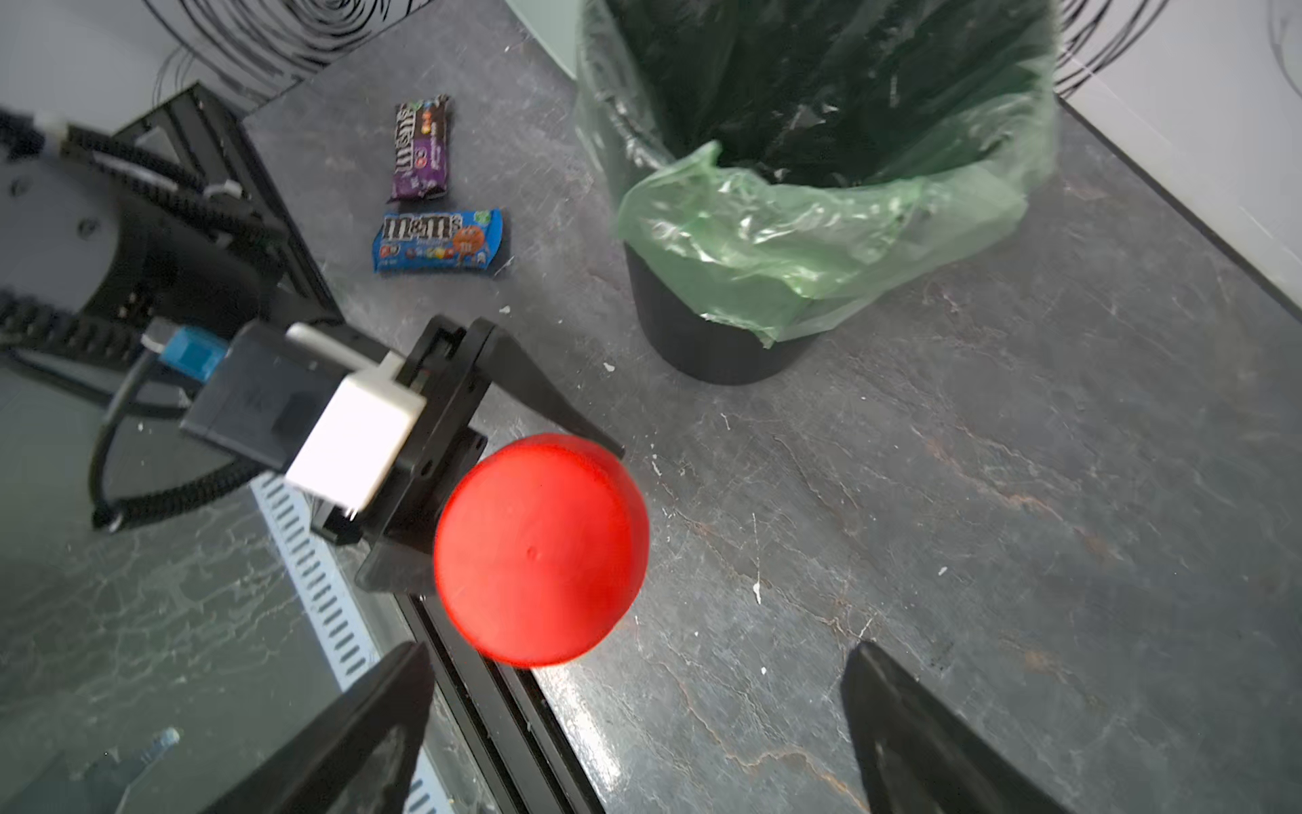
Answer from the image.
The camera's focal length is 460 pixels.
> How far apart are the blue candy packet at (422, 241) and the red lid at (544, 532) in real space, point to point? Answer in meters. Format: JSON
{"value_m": 0.402}
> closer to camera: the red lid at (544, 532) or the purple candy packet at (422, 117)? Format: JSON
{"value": "red lid"}
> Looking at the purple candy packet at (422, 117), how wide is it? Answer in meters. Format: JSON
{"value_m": 0.052}
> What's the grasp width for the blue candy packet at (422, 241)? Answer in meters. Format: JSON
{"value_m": 0.054}
